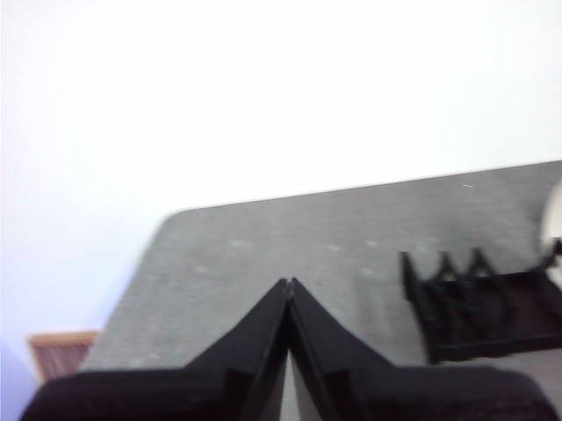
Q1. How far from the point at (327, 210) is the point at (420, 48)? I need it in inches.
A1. 13.1 inches.

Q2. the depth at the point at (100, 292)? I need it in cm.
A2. 102.6 centimeters.

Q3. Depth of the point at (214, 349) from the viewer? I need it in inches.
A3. 3.4 inches.

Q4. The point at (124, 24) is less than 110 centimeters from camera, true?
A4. Yes.

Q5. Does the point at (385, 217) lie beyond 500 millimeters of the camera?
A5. Yes.

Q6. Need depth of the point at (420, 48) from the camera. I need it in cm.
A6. 69.7 centimeters.

